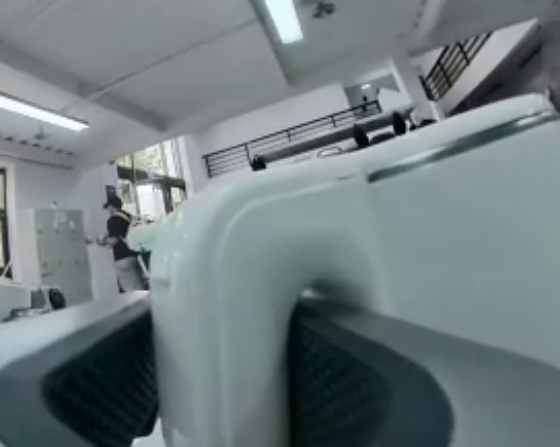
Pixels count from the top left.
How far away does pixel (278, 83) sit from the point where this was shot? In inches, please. 143.0 in
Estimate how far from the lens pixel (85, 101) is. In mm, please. 2727 mm
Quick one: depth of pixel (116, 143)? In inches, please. 162.7 in
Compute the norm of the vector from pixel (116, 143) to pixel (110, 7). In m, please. 2.769 m
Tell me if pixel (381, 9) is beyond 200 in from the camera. no
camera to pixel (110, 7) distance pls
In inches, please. 66.3 in
